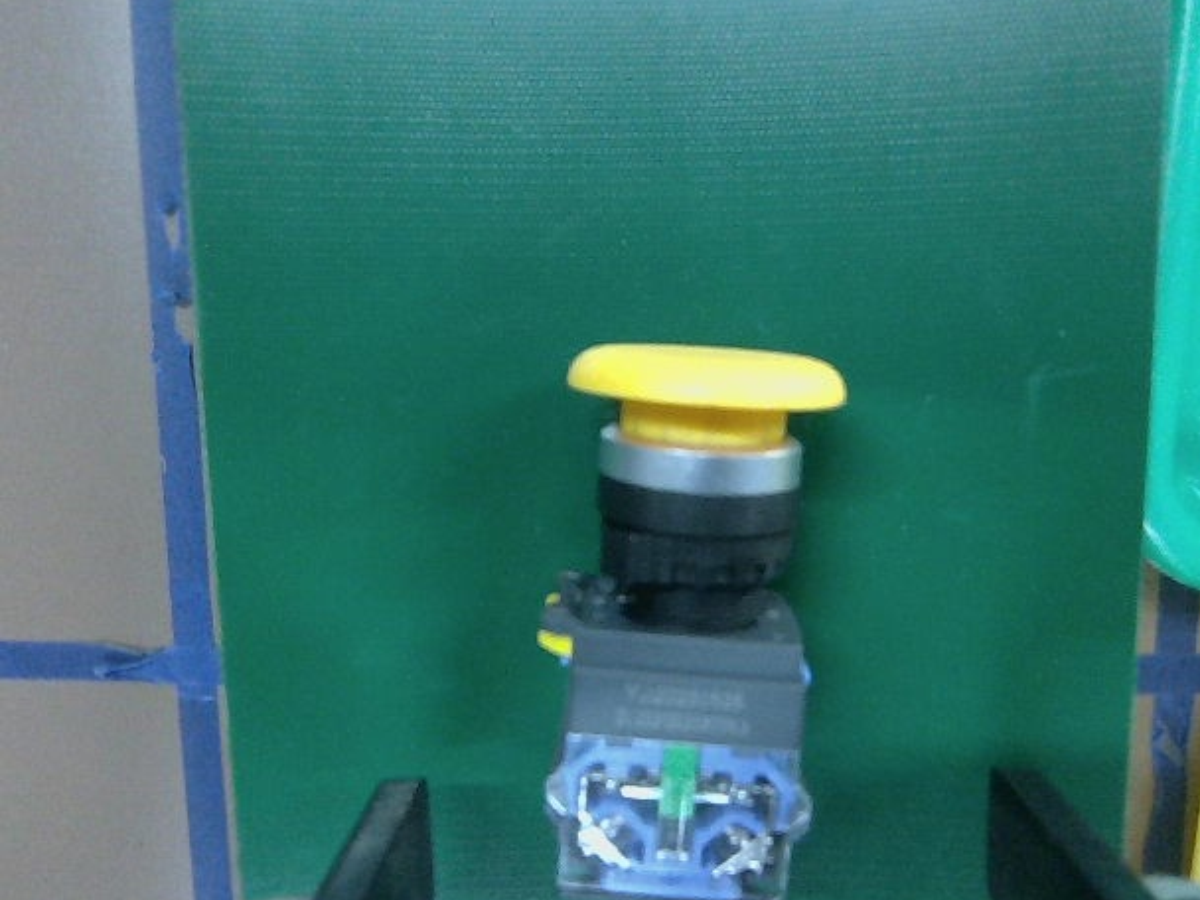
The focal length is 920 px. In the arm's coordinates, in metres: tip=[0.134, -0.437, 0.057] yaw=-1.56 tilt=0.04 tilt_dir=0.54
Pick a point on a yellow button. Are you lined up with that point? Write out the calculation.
Yellow button: pixel (691, 583)
Where the gripper would land: (703, 794)
Error right in the image ≈ -0.002 m
Error up in the image ≈ 0.045 m
Image right, in the arm's axes = (cos(yaw), sin(yaw)) = (cos(-1.56), sin(-1.56)) = (0.011, -1.000)
Image up, in the arm's axes = (-sin(yaw), cos(yaw)) = (1.000, 0.011)
Move = error right · image right + error up · image up = -0.002 · (0.011, -1.000) + 0.045 · (1.000, 0.011) = (0.045, 0.002) m
Target = tip + move = (0.134, -0.437) + (0.045, 0.002) = (0.179, -0.435) m
Distance to move = √(0.045² + 0.002²) = 0.045 m
Lined up (within 0.02 m)? 0.045 ≥ 0.02, so no
